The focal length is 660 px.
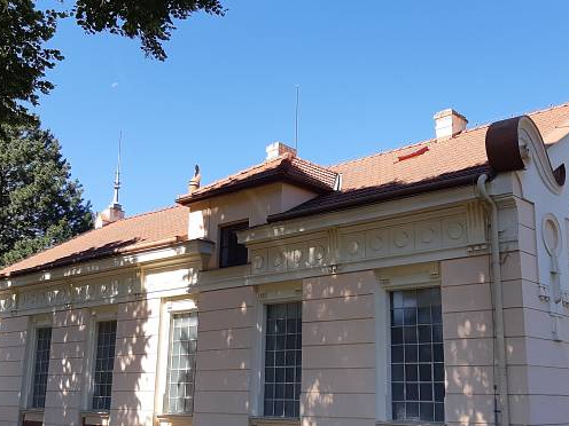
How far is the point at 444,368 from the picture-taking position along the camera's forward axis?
36.2ft

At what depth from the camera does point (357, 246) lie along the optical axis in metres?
12.7

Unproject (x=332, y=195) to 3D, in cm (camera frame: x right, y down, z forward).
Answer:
(111, -41, 1525)

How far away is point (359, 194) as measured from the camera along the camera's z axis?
1384cm

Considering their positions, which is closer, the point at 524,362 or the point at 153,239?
the point at 524,362

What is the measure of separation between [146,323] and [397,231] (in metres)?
7.69

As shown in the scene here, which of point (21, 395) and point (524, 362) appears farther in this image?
point (21, 395)

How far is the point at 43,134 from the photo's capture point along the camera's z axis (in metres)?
36.2

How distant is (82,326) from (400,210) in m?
10.8

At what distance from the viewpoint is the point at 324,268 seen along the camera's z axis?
1312 cm

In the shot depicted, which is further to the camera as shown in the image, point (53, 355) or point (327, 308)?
point (53, 355)

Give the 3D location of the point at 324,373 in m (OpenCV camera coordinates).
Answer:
(0.77, 3.10, 12.63)

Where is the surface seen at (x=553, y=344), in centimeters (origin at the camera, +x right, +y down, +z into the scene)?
(452, 221, 1086)

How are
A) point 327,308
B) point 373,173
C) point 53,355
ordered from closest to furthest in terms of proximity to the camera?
point 327,308 → point 373,173 → point 53,355

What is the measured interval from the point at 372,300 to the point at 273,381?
3229mm

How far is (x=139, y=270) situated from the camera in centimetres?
1738

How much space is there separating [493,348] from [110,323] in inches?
445

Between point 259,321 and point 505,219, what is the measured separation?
597cm

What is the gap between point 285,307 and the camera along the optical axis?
46.5 feet

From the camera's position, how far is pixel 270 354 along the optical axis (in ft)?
46.6

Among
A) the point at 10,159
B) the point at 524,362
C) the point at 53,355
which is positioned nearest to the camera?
the point at 524,362

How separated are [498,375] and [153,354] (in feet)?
29.6

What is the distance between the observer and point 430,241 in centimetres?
1160
